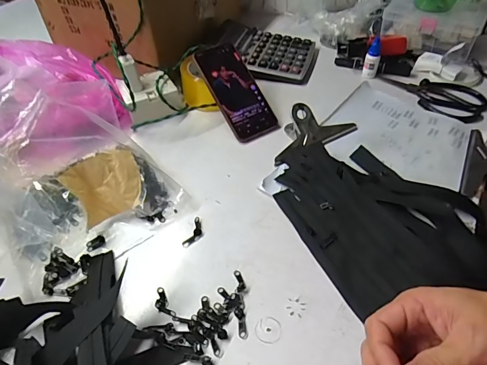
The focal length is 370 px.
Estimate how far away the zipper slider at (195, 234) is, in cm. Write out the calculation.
Edge pixels: (199, 217), (184, 247)
True size across the view ≈ 4.0 cm
Apparent size = √((199 - 184)² + (247 - 217)²) = 34 px
Depth = focal length × true size / apparent size = 370 × 4.0 / 34 = 43.5 cm
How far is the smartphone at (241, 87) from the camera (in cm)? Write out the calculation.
Edge pixels: (210, 47), (261, 136)
True size across the view ≈ 16.3 cm
Apparent size = √((261 - 210)² + (136 - 47)²) = 103 px
Depth = focal length × true size / apparent size = 370 × 16.3 / 103 = 58.6 cm
